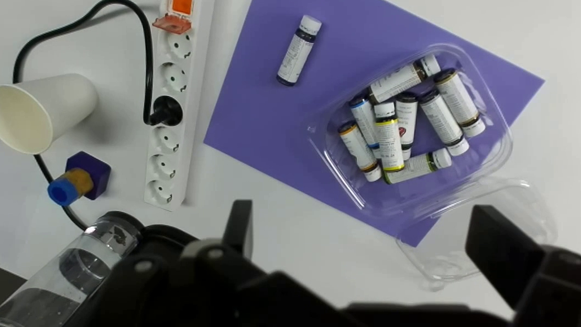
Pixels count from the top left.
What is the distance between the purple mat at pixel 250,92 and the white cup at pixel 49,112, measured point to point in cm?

Roughly 23.7cm.

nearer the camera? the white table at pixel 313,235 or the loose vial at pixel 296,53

The loose vial.

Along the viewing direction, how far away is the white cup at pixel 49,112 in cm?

Roughly 47.1cm.

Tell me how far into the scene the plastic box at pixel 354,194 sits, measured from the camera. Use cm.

Roughly 54.6cm.

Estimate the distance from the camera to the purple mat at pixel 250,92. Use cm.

Roughly 51.6cm.

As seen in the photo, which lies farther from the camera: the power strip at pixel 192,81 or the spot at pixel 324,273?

The spot at pixel 324,273.

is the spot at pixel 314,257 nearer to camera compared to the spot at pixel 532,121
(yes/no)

No.

